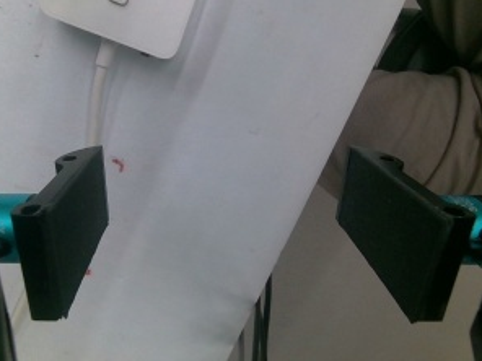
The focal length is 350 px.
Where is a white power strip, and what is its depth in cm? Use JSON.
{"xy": [131, 7], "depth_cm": 20.5}
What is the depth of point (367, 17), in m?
0.24
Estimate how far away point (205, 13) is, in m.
0.23
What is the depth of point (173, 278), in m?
0.29
